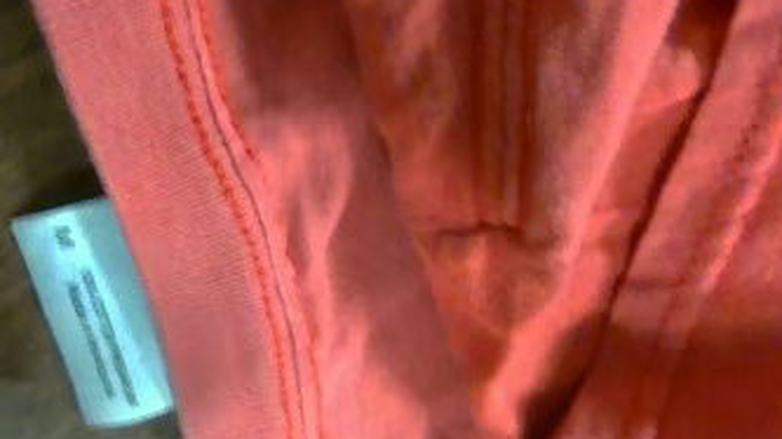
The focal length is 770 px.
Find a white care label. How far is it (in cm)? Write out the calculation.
Location: (88, 282)
Edges: (59, 210), (140, 420)
Apparent span = sqrt((140 - 59)^2 + (420 - 210)^2) = 225 px
True span ≈ 3.4 cm
Depth = focal length * true span / apparent span = 770 * 3.4 / 225 = 11.6 cm
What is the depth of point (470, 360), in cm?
12.5
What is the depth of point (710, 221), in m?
0.13
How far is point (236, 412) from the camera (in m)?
0.12
